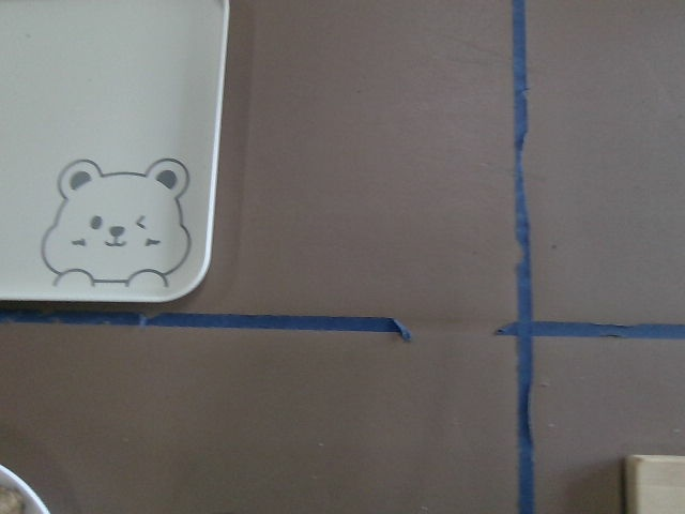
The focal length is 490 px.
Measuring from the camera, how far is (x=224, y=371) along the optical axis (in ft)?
1.145

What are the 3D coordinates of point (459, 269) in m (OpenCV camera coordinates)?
(0.082, 0.010, 0.352)

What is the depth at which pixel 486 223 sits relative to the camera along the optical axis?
0.357m

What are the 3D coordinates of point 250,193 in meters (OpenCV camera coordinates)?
(-0.070, -0.047, 0.372)

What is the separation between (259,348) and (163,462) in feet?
0.329

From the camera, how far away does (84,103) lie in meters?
0.395

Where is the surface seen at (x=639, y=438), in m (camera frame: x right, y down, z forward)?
(0.194, 0.120, 0.324)

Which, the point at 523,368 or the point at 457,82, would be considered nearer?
the point at 523,368

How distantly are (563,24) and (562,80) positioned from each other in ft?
0.159

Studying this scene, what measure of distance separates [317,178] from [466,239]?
118 millimetres

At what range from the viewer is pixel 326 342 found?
0.348m

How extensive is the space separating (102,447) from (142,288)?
11.3 centimetres

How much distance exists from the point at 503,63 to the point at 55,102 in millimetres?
356

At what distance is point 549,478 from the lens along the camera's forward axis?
0.323m

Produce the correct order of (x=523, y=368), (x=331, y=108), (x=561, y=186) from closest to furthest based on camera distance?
(x=523, y=368)
(x=561, y=186)
(x=331, y=108)

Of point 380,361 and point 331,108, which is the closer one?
point 380,361

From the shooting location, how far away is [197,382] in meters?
0.349

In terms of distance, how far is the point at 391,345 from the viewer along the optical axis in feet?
1.132

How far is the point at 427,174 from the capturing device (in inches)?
14.41

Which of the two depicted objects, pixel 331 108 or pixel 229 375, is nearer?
pixel 229 375

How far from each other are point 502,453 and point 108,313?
293 mm

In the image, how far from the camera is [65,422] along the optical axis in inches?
13.72

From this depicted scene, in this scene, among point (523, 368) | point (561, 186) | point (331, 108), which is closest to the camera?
point (523, 368)
